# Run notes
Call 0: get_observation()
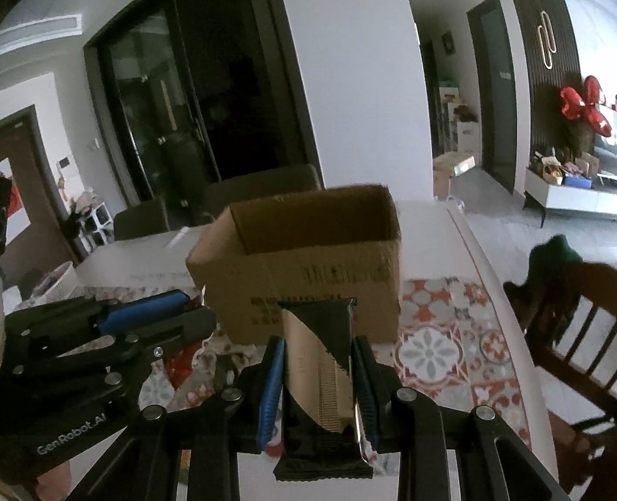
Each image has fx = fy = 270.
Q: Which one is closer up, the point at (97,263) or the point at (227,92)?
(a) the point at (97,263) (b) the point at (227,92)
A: a
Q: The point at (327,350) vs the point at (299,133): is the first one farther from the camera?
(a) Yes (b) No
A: b
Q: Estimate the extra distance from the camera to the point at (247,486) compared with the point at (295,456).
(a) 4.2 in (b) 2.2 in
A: a
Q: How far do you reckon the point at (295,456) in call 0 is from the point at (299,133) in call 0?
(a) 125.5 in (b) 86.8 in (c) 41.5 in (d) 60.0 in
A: d
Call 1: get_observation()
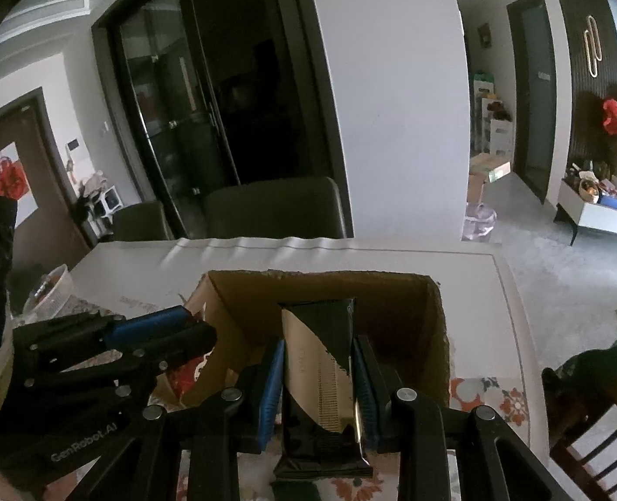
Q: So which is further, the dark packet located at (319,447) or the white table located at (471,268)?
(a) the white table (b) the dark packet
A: a
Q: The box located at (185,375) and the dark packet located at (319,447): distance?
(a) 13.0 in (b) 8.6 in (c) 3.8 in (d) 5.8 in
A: c
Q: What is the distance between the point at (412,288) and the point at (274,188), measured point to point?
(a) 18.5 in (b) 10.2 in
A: a
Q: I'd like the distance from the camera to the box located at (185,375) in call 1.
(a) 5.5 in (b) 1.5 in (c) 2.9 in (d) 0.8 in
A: a
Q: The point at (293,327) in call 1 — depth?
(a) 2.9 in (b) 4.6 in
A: b
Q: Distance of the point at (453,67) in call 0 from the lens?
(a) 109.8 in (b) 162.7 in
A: a
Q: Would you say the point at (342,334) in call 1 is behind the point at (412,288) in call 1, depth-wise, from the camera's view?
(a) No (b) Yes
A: a
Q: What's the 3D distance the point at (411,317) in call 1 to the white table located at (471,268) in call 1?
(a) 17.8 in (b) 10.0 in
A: b
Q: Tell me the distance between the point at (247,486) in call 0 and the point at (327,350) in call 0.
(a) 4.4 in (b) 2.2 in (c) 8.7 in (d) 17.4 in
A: c
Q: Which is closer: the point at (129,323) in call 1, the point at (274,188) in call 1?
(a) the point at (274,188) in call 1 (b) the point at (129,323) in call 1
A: b
